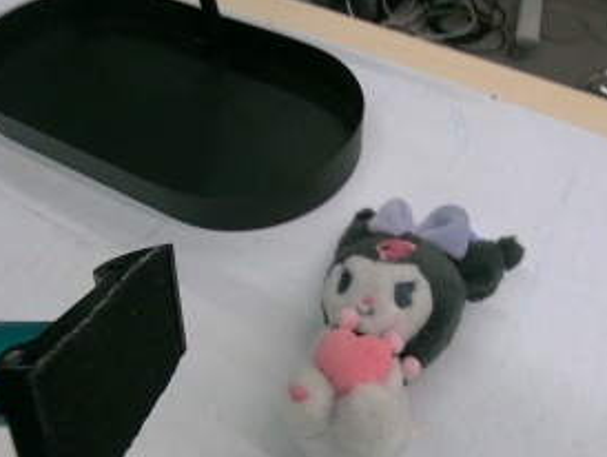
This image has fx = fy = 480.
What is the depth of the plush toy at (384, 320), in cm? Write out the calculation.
Physical span: about 12.5 cm
Edges: (303, 450), (457, 206)
Span in pixels = sqrt((457 - 303)^2 + (450 - 206)^2) = 289 px
Distance from the camera = focal length * physical span / span in pixels = 480 * 12.5 / 289 = 20.8 cm
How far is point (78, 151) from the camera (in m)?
0.277
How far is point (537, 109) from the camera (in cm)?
37.5
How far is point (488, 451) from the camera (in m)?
0.210
